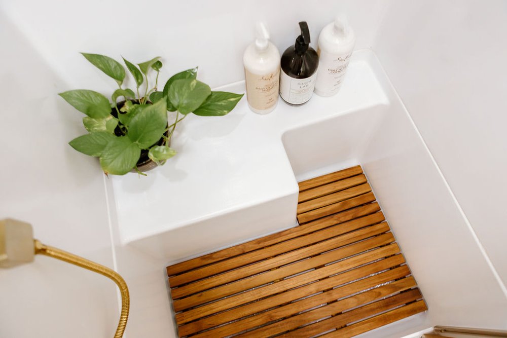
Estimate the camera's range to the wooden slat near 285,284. About 104.4 centimeters.
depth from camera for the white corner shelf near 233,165 About 86.6 centimeters.
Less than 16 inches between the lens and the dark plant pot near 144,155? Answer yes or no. No.
